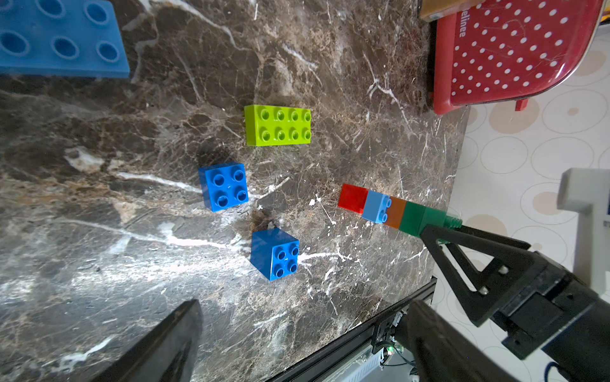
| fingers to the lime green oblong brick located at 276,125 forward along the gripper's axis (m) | 0.134 |
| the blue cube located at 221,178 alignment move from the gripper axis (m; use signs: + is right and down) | -0.063, -0.021 |
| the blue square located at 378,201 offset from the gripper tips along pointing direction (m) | 0.146 |
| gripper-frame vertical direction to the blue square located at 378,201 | down |
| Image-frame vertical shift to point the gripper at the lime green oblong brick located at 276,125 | up |
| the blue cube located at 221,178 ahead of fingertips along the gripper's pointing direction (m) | 0.090 |
